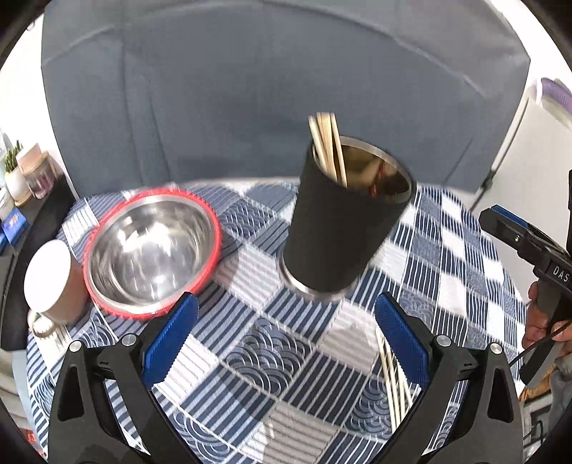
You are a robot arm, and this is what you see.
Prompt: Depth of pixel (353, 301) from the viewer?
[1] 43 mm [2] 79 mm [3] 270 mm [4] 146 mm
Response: 3

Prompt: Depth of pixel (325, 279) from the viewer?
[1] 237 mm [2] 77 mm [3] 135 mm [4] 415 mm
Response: 1

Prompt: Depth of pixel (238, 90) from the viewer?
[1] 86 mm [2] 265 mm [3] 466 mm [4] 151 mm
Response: 2

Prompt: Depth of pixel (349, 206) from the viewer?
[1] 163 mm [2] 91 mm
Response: 1

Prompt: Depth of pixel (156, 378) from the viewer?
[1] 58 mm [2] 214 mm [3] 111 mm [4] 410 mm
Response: 1

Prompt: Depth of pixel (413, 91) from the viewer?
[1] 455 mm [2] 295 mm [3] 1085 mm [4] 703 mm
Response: 2

